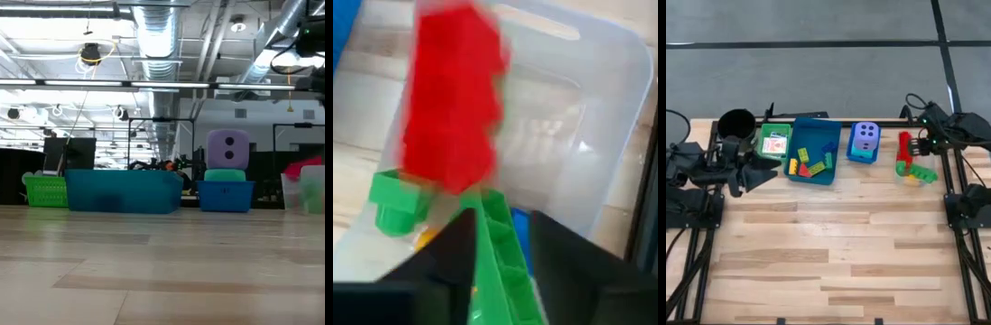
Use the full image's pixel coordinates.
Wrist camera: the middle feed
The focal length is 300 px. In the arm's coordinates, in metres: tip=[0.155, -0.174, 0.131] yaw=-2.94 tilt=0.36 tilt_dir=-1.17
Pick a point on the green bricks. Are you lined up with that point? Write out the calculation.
Green bricks: at (395, 201)
Where the gripper would land: (501, 194)
Offset right in the picture ~ -0.066 m
Offset up in the picture ~ -0.002 m
Picture right, in the arm's axes = (cos(yaw), sin(yaw)) = (cos(-2.94), sin(-2.94)) = (-0.980, -0.200)
Picture up, in the arm's axes = (-sin(yaw), cos(yaw)) = (0.200, -0.980)
Move = offset right * picture right + offset up * picture up = -0.066 * (-0.980, -0.200) + (-0.002) * (0.200, -0.980) = (0.064, 0.015) m
Goal = tip + move = (0.155, -0.174) + (0.064, 0.015) = (0.219, -0.159) m
Distance to move = sqrt(0.064**2 + 0.015**2) = 0.066 m
Lined up (within 0.02 m)? 0.066 >= 0.02, so no
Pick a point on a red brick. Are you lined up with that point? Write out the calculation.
Red brick: at (453, 103)
Where the gripper would land: (501, 194)
Offset right in the picture ~ -0.025 m
Offset up in the picture ~ 0.053 m
Picture right, in the arm's axes = (cos(yaw), sin(yaw)) = (cos(-2.94), sin(-2.94)) = (-0.980, -0.200)
Picture up, in the arm's axes = (-sin(yaw), cos(yaw)) = (0.200, -0.980)
Move = offset right * picture right + offset up * picture up = -0.025 * (-0.980, -0.200) + 0.053 * (0.200, -0.980) = (0.035, -0.047) m
Goal = tip + move = (0.155, -0.174) + (0.035, -0.047) = (0.190, -0.221) m
Distance to move = sqrt(0.035**2 + (-0.047)**2) = 0.059 m
Lined up (within 0.02 m)? 0.059 >= 0.02, so no
